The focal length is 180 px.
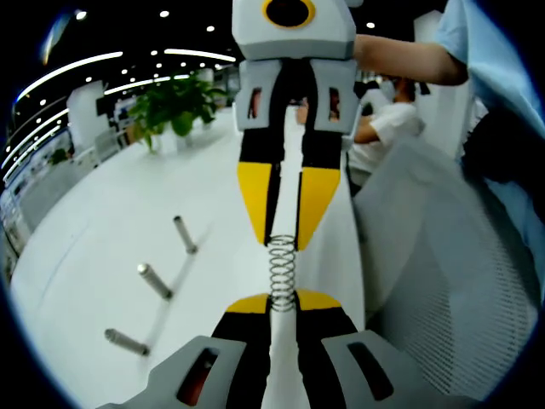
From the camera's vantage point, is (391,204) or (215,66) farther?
(215,66)

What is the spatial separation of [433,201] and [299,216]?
184mm

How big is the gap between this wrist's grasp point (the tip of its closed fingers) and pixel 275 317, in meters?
0.065

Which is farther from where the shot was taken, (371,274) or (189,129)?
(189,129)

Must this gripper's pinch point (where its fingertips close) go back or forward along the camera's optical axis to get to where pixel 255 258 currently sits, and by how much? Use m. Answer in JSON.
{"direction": "forward", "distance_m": 0.102}

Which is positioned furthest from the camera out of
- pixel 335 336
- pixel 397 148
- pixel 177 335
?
pixel 397 148

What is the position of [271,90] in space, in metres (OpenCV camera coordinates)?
(-0.005, -0.075, 0.098)

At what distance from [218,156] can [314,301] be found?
19.04 inches

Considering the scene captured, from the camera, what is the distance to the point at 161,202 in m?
0.314

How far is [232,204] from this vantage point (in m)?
0.305

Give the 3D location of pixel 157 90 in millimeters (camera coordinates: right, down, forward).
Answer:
(-390, -379, 391)

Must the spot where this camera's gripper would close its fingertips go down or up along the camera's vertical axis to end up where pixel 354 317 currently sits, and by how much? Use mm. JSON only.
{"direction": "down", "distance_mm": 54}

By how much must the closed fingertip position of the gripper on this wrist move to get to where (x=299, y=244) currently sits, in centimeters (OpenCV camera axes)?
(0.8, -3.9, -1.6)

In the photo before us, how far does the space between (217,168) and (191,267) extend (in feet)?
0.928

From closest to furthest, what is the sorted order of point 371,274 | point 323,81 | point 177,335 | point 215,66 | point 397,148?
point 323,81 < point 177,335 < point 371,274 < point 397,148 < point 215,66

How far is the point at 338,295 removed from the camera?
174mm

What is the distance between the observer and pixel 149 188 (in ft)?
1.180

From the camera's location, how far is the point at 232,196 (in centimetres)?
32.5

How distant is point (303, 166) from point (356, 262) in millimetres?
166

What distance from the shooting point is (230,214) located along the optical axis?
0.933ft

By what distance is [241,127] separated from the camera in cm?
10.3

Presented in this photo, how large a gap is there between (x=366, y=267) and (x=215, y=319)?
19.5cm

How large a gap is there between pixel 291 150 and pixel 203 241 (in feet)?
1.228

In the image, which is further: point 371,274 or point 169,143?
point 169,143

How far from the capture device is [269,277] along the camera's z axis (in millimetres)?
196

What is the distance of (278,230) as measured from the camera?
0.255 meters

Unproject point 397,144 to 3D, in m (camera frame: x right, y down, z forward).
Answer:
(0.196, -0.106, 0.239)
